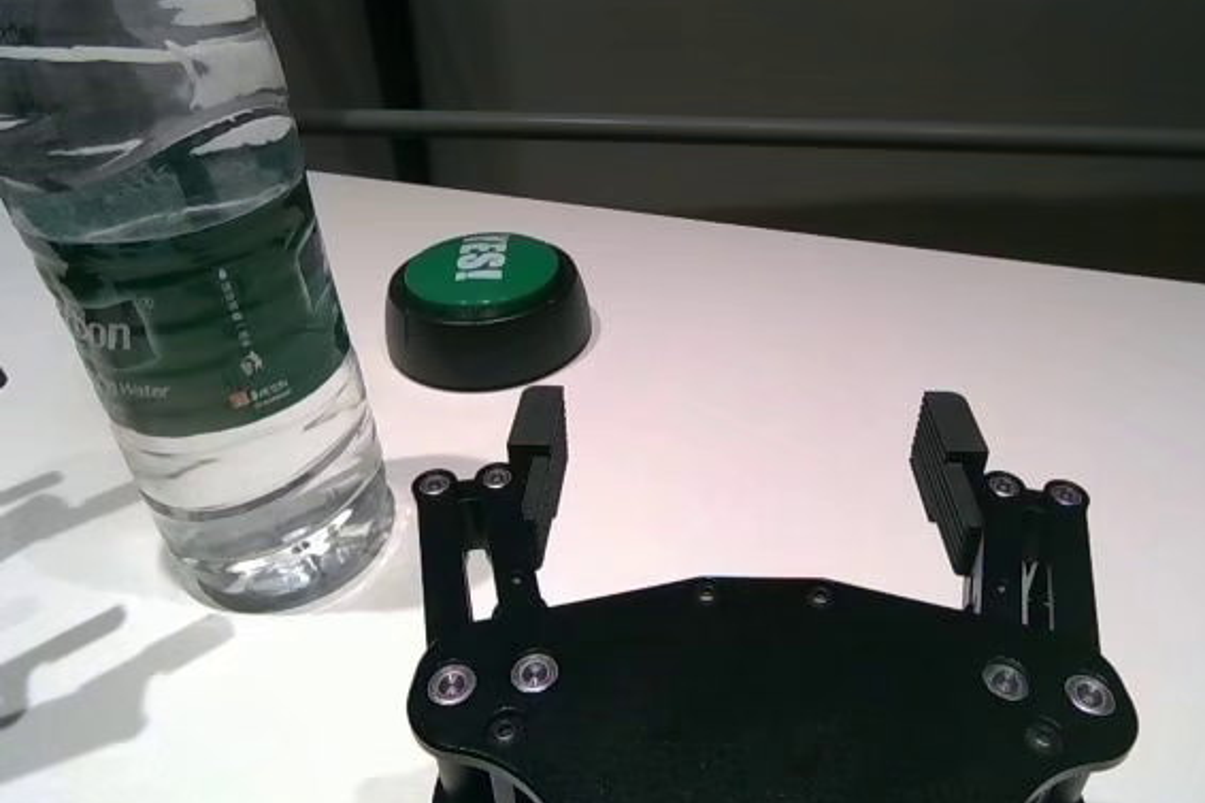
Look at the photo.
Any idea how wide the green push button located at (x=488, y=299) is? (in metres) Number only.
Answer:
0.083
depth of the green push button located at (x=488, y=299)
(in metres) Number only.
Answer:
0.327
